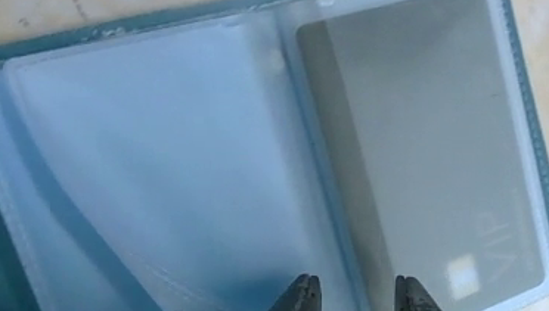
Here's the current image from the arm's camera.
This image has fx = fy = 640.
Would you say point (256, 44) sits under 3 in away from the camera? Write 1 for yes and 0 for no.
0
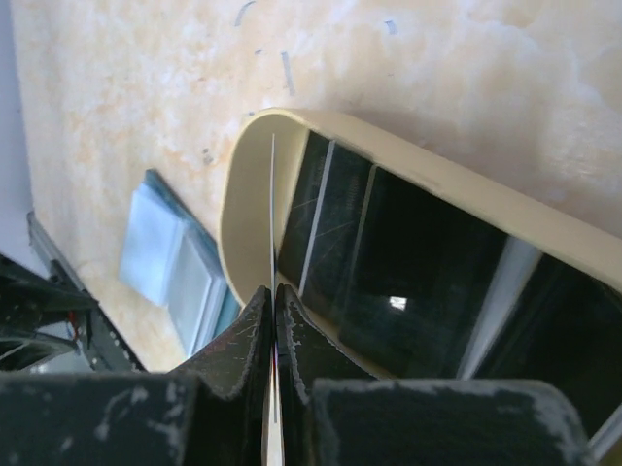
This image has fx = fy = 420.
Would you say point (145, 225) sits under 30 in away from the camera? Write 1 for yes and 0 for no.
1
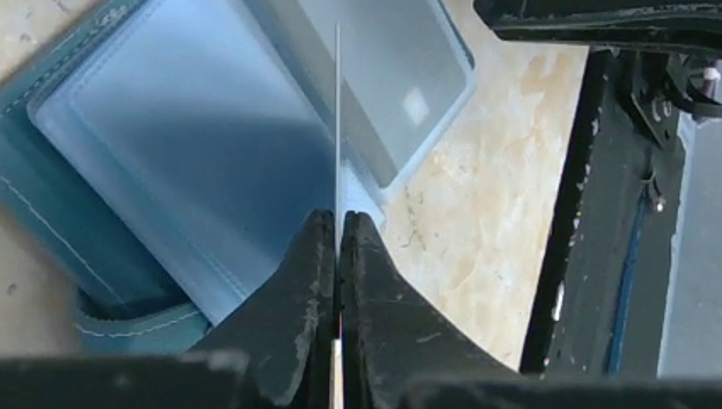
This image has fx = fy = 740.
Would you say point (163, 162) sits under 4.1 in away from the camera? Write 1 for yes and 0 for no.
0
